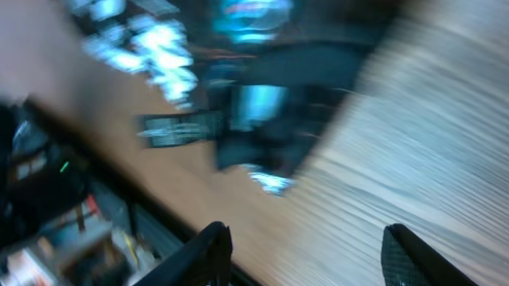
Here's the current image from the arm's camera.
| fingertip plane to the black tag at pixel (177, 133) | 0.181 m |
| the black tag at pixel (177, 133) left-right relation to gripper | left |
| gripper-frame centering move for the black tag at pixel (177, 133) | 0.111 m to the left / 0.059 m down |
